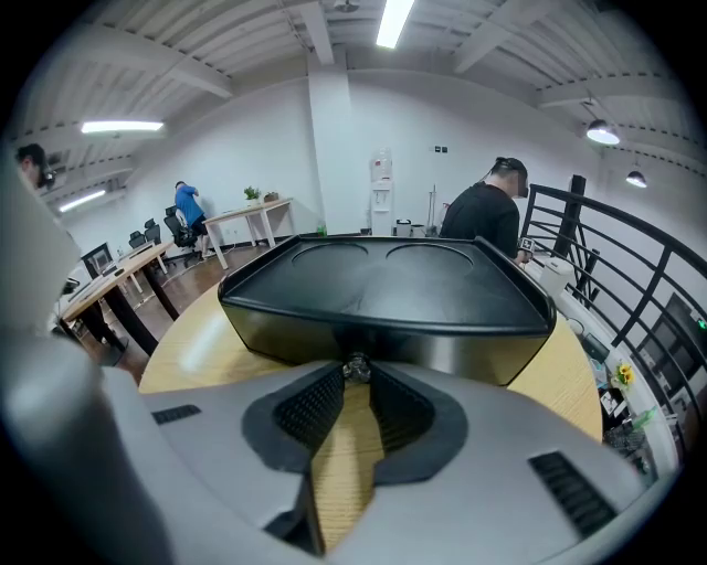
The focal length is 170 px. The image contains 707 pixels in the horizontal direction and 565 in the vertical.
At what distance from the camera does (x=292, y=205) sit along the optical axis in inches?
98.96

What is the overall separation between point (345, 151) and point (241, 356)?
8.416 ft

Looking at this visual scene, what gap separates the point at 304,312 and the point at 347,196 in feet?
8.278

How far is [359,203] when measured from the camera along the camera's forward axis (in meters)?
2.378

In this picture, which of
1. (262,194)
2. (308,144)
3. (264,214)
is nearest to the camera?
(264,214)

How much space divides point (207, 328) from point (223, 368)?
0.085m

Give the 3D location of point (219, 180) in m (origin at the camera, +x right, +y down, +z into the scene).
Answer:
(-2.354, -1.725, 2.180)

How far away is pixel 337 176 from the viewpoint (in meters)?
2.130

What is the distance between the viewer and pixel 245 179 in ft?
7.300

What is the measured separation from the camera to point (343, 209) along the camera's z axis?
2383 mm

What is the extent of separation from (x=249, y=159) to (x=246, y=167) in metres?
0.131

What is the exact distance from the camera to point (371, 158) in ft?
6.818

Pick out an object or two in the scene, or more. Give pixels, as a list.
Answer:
- box (387, 286)
- small metal drawer knob (356, 366)
- metal railing (620, 264)

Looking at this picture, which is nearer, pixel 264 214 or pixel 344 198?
pixel 264 214

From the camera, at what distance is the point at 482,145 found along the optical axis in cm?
177.8

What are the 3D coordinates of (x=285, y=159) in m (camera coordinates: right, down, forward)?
(-1.049, -1.831, 2.119)

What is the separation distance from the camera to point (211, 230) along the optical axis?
182.3 cm

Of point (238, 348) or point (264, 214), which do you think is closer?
point (238, 348)
